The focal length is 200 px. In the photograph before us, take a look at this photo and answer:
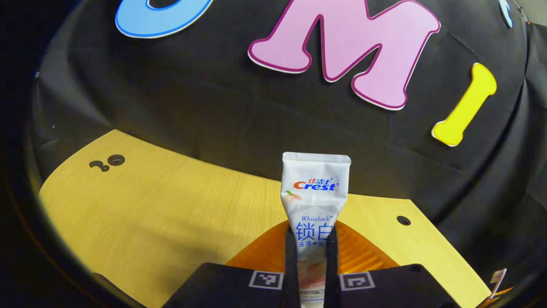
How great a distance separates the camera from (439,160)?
447mm

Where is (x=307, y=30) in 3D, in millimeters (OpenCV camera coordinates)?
(49, -252, 280)

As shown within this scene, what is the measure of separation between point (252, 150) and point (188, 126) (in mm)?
170

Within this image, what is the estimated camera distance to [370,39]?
0.908 ft

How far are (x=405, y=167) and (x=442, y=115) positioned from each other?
0.676ft

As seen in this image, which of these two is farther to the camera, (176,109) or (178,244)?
(176,109)

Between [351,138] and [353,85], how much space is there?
0.474 feet

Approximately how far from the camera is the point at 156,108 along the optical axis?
0.40m

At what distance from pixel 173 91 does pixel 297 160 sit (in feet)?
1.23

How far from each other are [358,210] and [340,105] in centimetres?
32.2

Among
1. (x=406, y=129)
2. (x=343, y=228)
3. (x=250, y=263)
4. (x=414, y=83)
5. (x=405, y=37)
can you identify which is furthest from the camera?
(x=406, y=129)

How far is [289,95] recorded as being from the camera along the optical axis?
1.207ft

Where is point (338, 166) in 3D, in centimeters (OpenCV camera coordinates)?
(4.5, 1.0, 12.9)

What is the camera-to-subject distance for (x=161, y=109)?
402 mm

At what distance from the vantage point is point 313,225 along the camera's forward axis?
0.12m

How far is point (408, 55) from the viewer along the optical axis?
28.4 centimetres

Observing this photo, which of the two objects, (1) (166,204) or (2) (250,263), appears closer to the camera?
(2) (250,263)

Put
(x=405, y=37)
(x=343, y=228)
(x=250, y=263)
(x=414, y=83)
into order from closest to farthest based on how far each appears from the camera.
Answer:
(x=250, y=263)
(x=343, y=228)
(x=405, y=37)
(x=414, y=83)

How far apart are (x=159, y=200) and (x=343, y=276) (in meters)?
0.38

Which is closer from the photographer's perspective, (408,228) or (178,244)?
(178,244)

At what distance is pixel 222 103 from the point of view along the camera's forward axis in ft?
1.26

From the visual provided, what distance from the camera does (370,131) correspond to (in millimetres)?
407

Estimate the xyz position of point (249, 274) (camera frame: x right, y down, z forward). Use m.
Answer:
(-0.014, 0.062, 0.072)
